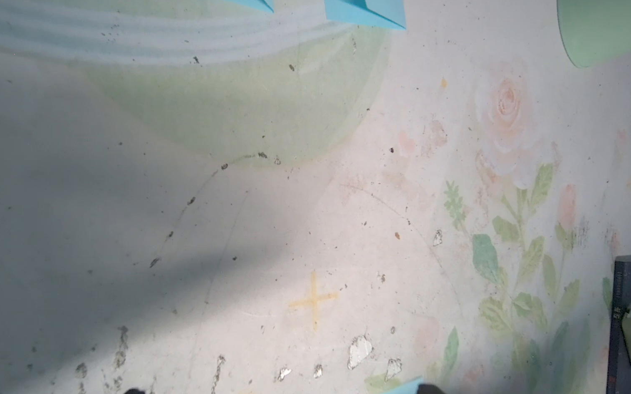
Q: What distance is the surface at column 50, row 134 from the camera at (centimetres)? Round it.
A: 10 cm
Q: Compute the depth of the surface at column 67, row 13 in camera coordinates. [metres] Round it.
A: 0.10 m
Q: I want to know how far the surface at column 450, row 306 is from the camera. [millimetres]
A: 227 mm
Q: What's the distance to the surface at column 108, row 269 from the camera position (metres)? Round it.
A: 0.10 m
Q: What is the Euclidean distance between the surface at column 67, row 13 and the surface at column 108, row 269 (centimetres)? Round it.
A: 9 cm
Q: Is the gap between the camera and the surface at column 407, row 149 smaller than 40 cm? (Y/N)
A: Y
